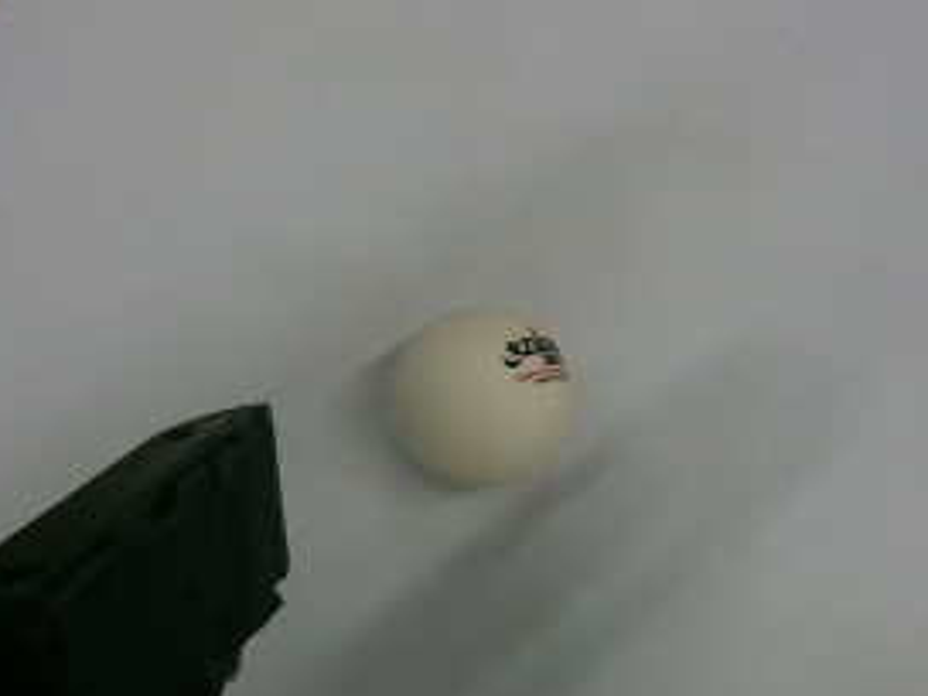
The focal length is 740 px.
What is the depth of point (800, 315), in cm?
20.7
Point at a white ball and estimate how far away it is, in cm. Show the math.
Position in the image: (479, 400)
Opposite edges: (387, 399), (574, 399)
Size in pixels = 574 - 387 = 187 px
True size ≈ 4.0 cm
Distance from the camera = focal length * true size / size in pixels = 740 * 4.0 / 187 = 15.8 cm
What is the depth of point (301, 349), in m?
0.185
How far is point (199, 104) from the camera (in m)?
0.203
